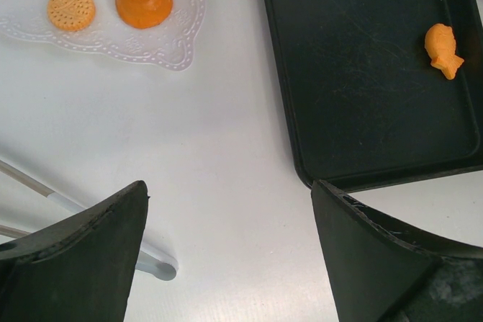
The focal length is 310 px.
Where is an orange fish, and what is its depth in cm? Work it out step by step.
Pixel: (440, 42)
Endpoints: (433, 26), (453, 77)
Size in the image = sqrt((453 - 433)^2 + (77 - 26)^2) = 55 px
Actual size: about 6.4 cm
Distance = focal length * actual size / size in the image = 310 * 6.4 / 55 = 36.1 cm
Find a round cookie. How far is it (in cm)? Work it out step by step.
Pixel: (71, 8)
Endpoints: (47, 9), (95, 9)
Size in the image = 95 - 47 = 48 px
Actual size: about 5.0 cm
Distance = focal length * actual size / size in the image = 310 * 5.0 / 48 = 32.3 cm
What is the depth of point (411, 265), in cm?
6.7
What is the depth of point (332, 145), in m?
0.34
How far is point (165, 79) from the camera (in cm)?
34.0
